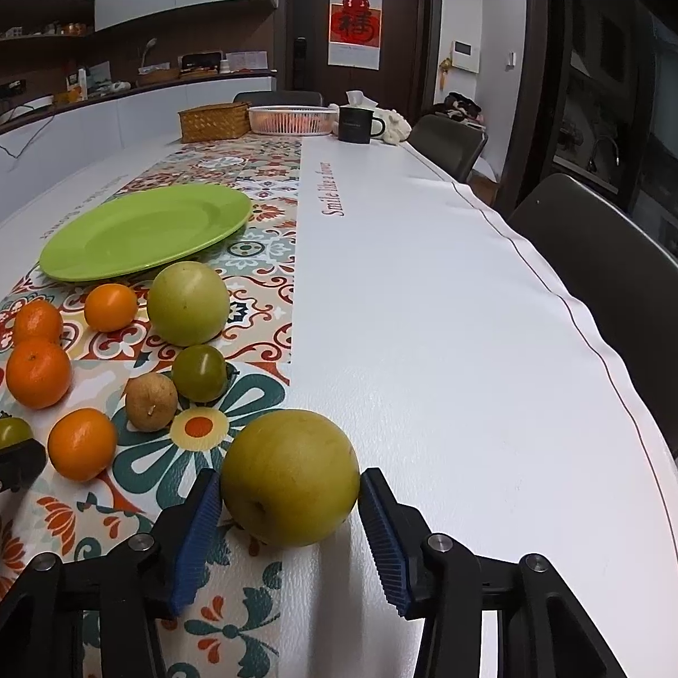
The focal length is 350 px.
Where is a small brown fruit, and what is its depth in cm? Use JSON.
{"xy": [151, 398], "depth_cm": 14.6}
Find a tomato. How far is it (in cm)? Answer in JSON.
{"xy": [199, 368], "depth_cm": 15.7}
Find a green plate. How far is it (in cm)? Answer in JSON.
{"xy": [139, 231], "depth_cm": 30.6}
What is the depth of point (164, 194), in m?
0.35
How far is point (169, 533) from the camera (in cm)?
7.8
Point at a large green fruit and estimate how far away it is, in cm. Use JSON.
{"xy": [289, 469], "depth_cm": 9.9}
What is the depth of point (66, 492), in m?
0.14
